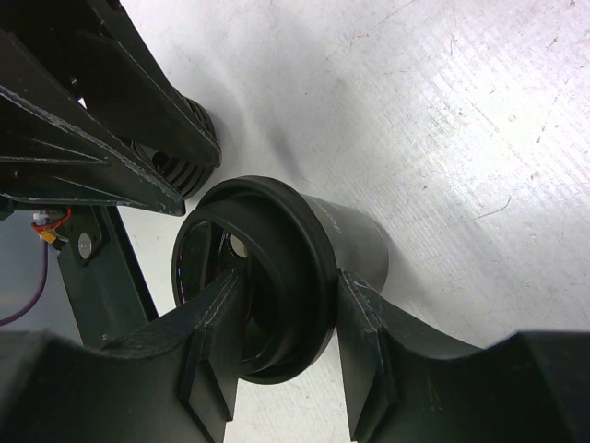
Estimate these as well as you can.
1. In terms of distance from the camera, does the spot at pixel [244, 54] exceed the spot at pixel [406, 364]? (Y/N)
Y
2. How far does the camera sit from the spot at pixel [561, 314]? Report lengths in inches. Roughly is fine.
7
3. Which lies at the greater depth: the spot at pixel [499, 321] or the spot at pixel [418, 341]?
spot at pixel [499, 321]
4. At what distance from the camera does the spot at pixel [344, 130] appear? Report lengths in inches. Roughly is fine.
9
